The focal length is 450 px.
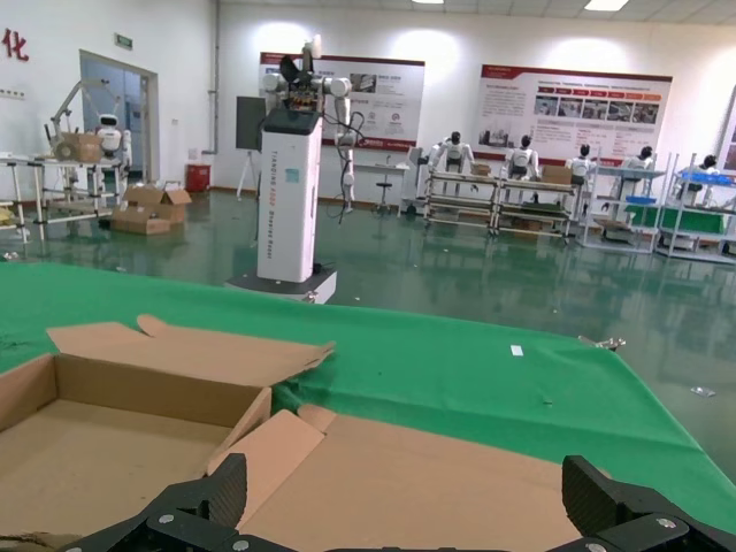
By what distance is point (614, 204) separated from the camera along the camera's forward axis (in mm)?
5764

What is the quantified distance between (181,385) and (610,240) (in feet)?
20.679

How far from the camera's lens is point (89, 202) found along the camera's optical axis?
4.890 meters

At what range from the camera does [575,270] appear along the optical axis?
4.535 m

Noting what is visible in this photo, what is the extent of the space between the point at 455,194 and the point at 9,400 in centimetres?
608.2

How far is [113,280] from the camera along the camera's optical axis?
2.844ft

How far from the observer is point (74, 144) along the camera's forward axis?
432.7cm

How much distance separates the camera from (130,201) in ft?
16.098

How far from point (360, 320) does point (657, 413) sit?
44.7 centimetres

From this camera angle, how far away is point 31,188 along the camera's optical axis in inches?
178.35

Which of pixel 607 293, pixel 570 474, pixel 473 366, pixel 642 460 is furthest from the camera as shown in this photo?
pixel 607 293

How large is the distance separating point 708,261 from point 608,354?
5910mm

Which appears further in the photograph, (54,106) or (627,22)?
(627,22)

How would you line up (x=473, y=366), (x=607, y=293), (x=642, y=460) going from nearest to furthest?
(x=642, y=460) < (x=473, y=366) < (x=607, y=293)

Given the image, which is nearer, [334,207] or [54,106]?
[54,106]

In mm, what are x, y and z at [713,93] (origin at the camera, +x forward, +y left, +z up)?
(5749, -4428, 2389)

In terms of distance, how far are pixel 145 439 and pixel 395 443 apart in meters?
0.247

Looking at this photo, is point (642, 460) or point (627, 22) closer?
point (642, 460)

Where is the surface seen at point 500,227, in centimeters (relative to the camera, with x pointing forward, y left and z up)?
(608.3, -175.9, 69.6)

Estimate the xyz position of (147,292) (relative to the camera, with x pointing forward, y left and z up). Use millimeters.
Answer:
(825, 410, -26)

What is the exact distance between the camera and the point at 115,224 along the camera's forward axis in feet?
15.674

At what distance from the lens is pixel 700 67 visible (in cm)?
571.5

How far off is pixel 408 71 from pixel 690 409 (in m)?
5.460
